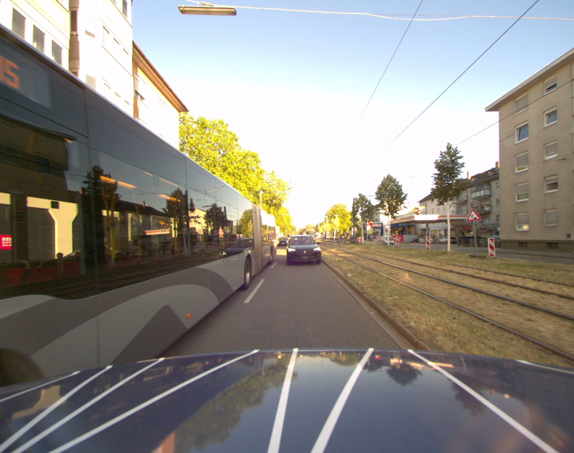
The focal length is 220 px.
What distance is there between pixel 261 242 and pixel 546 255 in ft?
68.1

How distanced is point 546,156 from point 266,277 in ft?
82.3

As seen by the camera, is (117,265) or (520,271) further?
(520,271)

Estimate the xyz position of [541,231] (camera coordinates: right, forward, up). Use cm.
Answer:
(2134, 1771, -46)

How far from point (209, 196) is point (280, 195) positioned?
4161 centimetres

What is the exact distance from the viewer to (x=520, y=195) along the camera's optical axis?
19749mm

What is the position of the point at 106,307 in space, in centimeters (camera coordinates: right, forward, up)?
(-150, 190, -68)

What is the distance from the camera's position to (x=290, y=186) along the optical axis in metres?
47.2

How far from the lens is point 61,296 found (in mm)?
1570

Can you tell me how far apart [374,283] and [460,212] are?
54.3 meters

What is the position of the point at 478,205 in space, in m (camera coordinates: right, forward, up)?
(36.23, 40.75, 3.91)

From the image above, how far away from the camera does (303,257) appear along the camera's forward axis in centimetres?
1164

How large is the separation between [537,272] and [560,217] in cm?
1410

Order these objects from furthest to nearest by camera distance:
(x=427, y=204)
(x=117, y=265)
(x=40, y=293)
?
(x=427, y=204) > (x=117, y=265) > (x=40, y=293)

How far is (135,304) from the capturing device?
86.6 inches

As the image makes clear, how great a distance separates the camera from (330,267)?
1033cm

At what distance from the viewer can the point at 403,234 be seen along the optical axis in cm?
6465

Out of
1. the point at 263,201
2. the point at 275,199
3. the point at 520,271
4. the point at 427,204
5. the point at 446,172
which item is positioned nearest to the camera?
the point at 520,271

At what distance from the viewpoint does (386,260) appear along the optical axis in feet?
44.9

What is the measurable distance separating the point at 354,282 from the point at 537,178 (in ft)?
75.5

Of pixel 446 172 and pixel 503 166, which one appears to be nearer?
pixel 446 172

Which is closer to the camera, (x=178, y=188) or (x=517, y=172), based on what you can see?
(x=178, y=188)

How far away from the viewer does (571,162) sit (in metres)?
16.0
